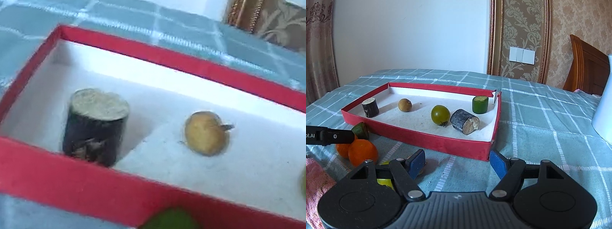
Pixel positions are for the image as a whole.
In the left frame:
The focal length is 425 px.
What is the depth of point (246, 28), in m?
0.828
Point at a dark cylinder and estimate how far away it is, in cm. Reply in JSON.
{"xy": [96, 127], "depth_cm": 22.4}
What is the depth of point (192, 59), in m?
0.346
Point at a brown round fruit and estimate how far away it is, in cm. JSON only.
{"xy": [204, 133], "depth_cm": 26.8}
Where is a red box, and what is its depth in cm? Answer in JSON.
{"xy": [167, 201], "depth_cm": 19.3}
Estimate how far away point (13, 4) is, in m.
0.470
